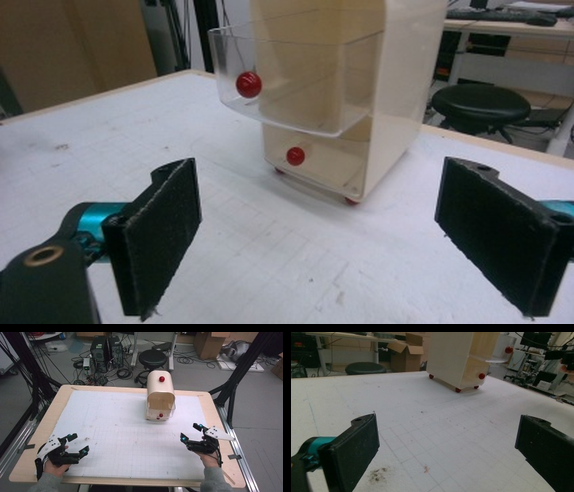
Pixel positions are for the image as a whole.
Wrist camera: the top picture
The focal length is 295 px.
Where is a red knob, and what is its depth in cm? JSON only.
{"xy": [246, 84], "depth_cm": 21.7}
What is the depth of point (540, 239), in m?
0.062
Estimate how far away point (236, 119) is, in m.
0.475
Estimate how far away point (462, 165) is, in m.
0.088
